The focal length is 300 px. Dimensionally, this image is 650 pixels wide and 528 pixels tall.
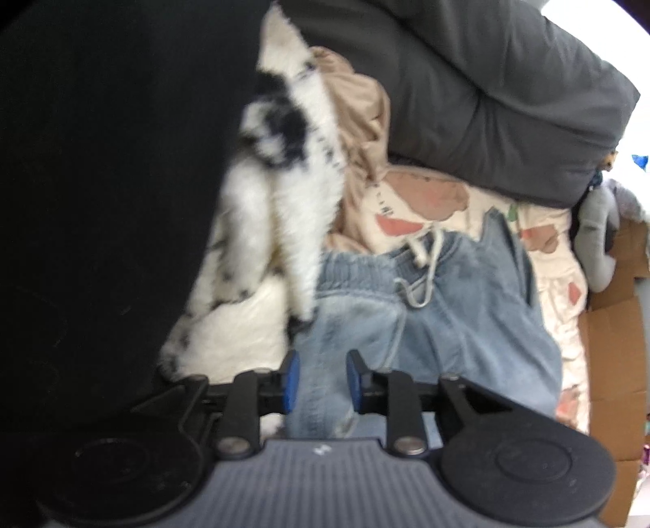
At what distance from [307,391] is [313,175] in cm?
15.6

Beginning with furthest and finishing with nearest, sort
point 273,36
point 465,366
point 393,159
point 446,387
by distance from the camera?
point 393,159 → point 465,366 → point 273,36 → point 446,387

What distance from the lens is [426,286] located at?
387 mm

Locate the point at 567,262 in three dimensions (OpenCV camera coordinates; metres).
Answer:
(0.623, -0.068, 0.573)

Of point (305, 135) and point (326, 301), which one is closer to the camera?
point (305, 135)

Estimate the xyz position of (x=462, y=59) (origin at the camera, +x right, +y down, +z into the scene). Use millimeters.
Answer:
(209, -339, 310)

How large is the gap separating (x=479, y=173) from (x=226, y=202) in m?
0.555

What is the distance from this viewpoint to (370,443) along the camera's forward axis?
0.063 meters

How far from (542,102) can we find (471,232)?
0.998ft

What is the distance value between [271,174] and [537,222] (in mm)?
713

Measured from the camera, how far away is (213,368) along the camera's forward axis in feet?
0.585

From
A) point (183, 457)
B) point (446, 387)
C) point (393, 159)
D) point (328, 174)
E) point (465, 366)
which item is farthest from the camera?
point (393, 159)

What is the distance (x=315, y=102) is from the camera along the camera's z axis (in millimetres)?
198

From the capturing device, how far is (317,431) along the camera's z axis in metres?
0.208

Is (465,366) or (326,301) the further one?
(465,366)

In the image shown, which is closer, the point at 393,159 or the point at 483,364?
the point at 483,364

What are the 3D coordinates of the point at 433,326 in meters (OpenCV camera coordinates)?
(0.146, 0.047, 0.374)

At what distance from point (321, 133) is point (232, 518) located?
23.9 cm

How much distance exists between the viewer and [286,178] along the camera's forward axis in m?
0.172

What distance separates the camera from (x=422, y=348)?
36.8cm

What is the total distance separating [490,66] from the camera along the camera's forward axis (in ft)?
1.014

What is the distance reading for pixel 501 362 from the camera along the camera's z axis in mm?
432

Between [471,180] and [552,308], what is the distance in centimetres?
36.2
